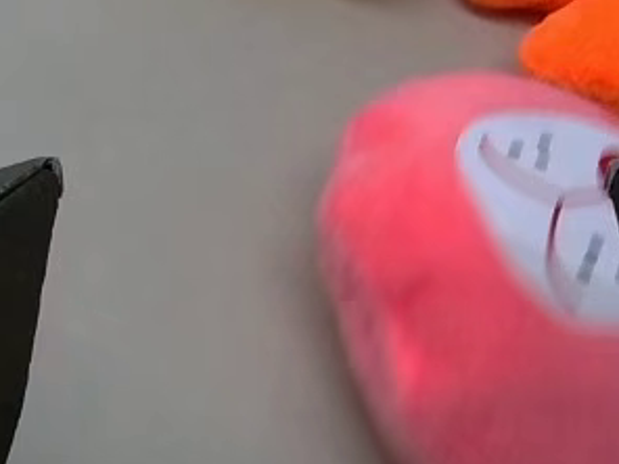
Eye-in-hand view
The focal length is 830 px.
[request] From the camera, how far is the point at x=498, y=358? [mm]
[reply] approximately 129mm
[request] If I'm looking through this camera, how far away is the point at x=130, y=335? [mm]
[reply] approximately 155mm
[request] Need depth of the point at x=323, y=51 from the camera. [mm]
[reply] approximately 213mm
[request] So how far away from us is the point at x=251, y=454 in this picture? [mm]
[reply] approximately 147mm
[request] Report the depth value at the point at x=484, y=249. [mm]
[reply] approximately 132mm
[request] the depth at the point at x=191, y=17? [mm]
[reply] approximately 209mm
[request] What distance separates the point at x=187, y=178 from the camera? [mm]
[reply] approximately 179mm
